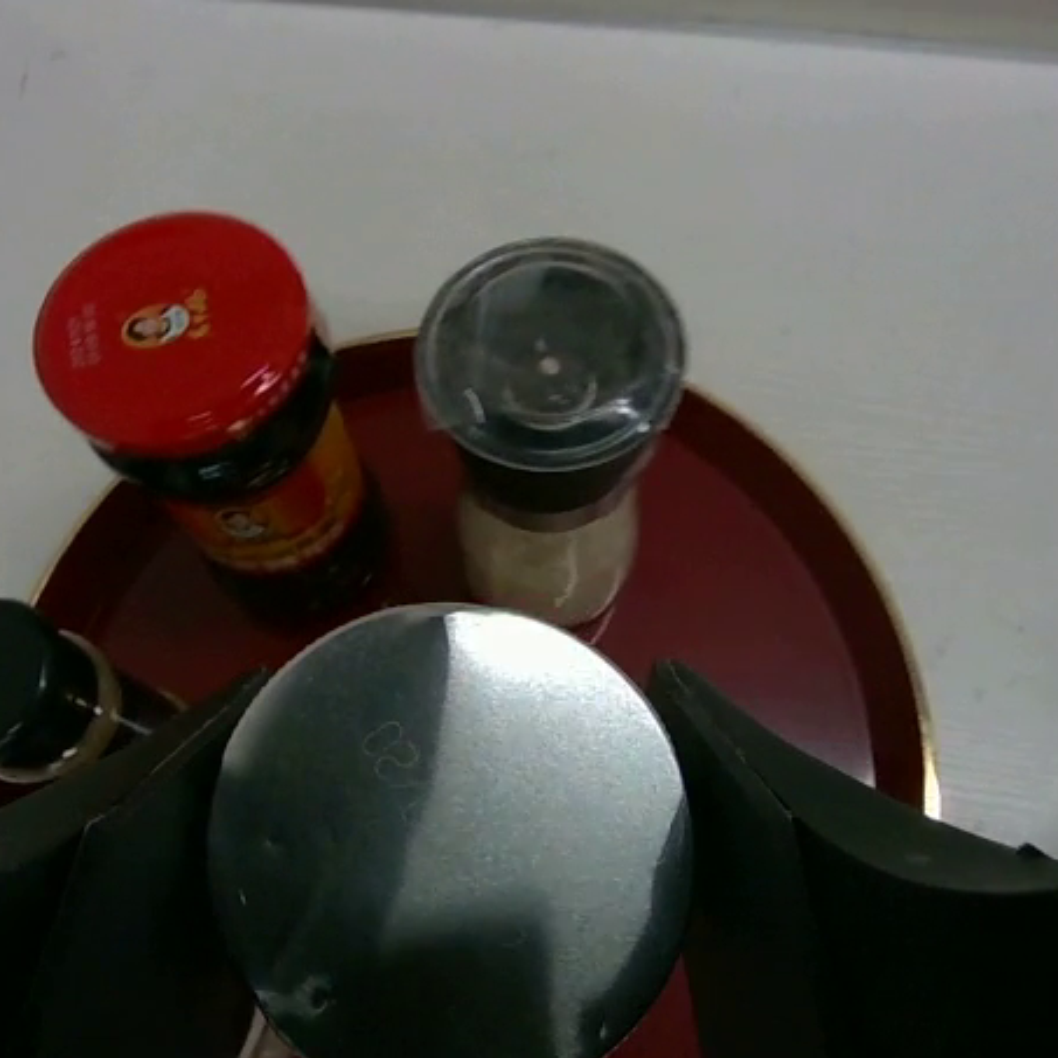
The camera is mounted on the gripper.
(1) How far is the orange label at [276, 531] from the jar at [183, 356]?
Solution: The straight-line distance between the orange label at [276, 531] and the jar at [183, 356] is 6.7 centimetres.
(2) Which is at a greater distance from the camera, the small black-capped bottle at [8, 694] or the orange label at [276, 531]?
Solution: Comparing how far the small black-capped bottle at [8, 694] and the orange label at [276, 531] are from the camera, the farther is the orange label.
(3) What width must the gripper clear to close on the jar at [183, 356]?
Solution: The real-world width of the jar at [183, 356] is close to 5.7 centimetres.
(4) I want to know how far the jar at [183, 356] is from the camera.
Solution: The distance from the camera to the jar at [183, 356] is 20.9 centimetres.
